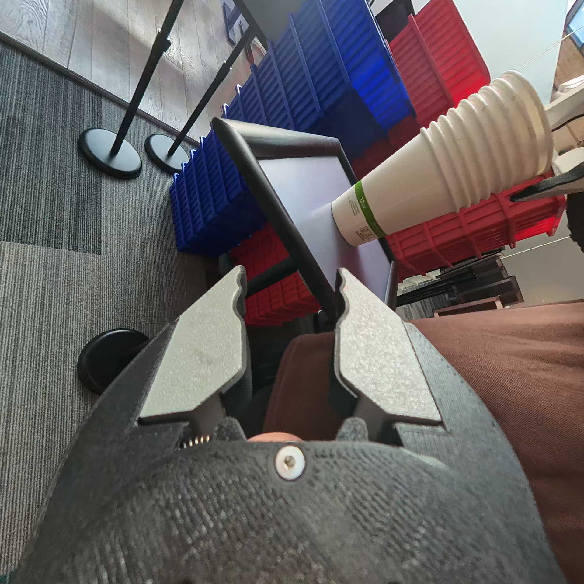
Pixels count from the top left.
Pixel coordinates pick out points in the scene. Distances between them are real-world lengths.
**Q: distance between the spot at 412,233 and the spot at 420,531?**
87.8 centimeters

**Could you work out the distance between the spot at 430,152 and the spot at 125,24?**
225.2 centimeters

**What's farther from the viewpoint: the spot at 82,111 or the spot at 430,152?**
the spot at 82,111

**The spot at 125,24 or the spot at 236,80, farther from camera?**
the spot at 236,80

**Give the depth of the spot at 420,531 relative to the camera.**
4.1 centimeters

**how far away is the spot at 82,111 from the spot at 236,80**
161.3 centimeters

